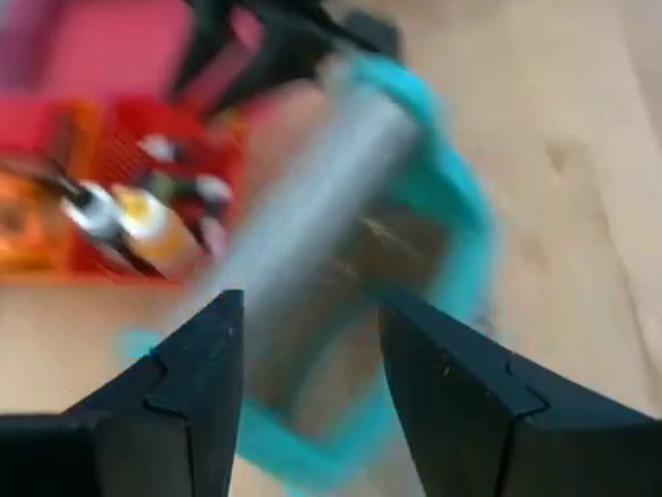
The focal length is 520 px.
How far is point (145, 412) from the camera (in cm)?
5.9
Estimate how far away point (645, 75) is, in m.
0.404
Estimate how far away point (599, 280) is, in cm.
34.6
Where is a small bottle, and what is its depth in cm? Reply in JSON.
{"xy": [159, 240], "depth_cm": 31.7}
